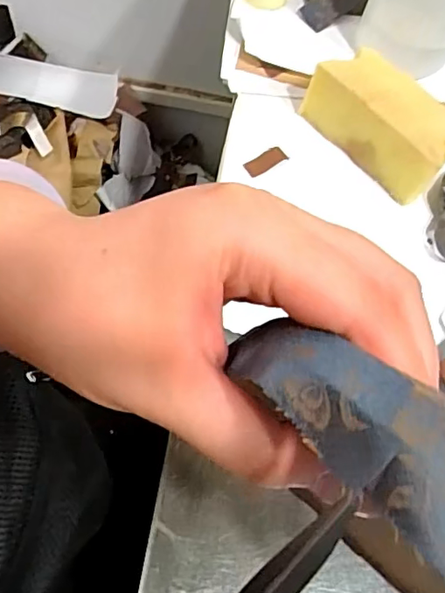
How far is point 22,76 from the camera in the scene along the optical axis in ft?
2.680

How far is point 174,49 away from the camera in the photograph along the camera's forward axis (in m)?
0.790

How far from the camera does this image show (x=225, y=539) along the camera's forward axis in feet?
0.968

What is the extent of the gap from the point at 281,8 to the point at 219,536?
0.417m

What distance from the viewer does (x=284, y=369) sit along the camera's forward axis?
0.465ft

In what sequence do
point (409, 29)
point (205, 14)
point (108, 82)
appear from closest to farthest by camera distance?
point (409, 29), point (205, 14), point (108, 82)

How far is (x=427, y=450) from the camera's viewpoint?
114 mm

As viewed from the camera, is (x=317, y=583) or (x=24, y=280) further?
(x=317, y=583)

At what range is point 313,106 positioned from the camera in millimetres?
415

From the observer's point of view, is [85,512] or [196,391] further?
[85,512]

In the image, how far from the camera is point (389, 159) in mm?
389

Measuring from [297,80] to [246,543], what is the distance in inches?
13.11

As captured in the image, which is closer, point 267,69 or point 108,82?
point 267,69

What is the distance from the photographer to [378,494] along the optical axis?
115 mm

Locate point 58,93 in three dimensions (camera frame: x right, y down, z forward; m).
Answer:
(-0.252, -0.310, 0.828)

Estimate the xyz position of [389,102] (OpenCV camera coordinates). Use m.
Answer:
(0.114, -0.133, 0.383)

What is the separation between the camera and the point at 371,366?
5.20 inches

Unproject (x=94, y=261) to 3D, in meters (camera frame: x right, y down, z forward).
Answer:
(-0.037, -0.010, 0.158)

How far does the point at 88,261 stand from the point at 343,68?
0.993 ft

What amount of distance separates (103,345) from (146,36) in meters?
0.734

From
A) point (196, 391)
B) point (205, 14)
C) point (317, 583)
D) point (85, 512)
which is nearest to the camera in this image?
point (196, 391)

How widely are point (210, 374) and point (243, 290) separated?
0.082 feet

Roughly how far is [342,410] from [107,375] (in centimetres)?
6.7
